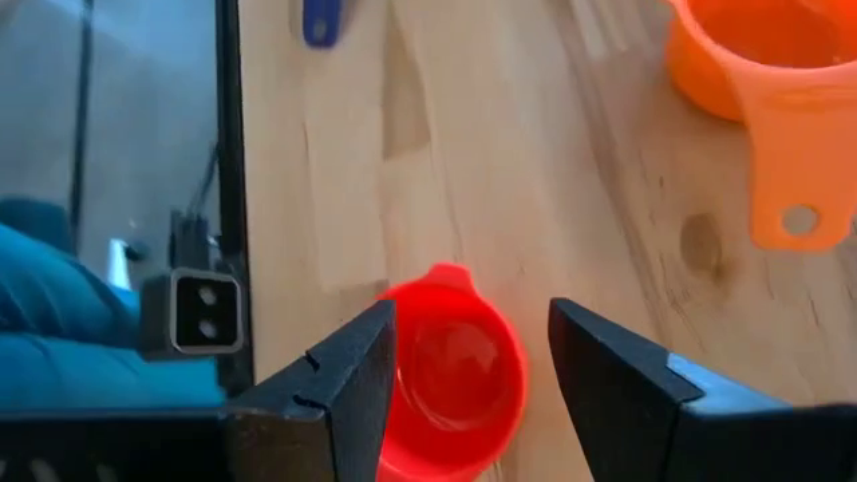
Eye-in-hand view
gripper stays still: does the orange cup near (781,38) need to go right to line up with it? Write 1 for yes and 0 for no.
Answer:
0
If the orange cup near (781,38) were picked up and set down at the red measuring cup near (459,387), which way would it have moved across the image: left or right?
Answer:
left
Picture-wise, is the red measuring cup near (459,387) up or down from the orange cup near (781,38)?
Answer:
down
